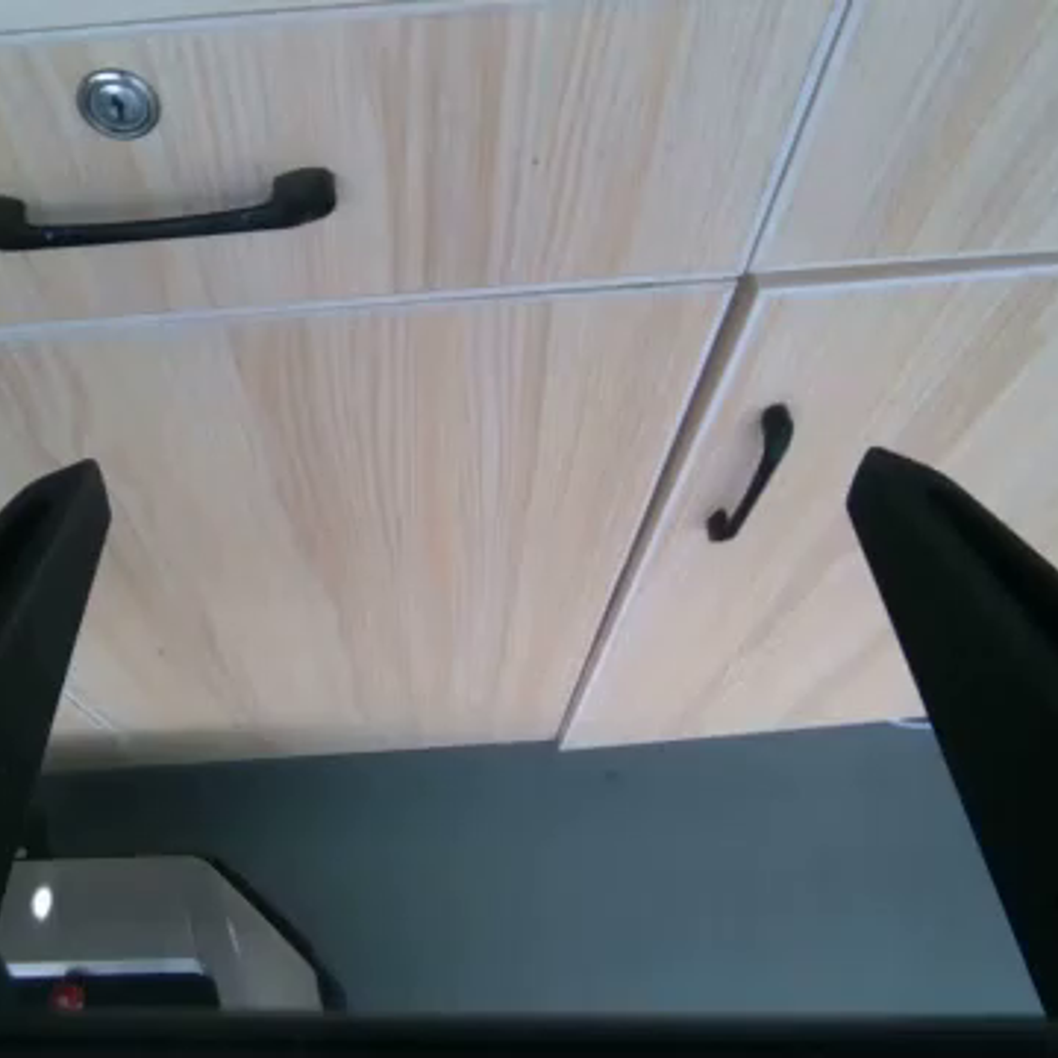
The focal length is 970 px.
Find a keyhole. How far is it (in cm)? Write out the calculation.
Pixel: (116, 107)
Endpoints: (77, 104), (160, 104)
Apparent size = 160 − 77 = 83 px
Actual size ≈ 2.5 cm
Depth = focal length × actual size ÷ apparent size = 970 × 2.5 ÷ 83 = 29.2 cm
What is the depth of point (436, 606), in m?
0.754
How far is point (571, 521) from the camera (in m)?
0.644
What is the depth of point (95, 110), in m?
0.302
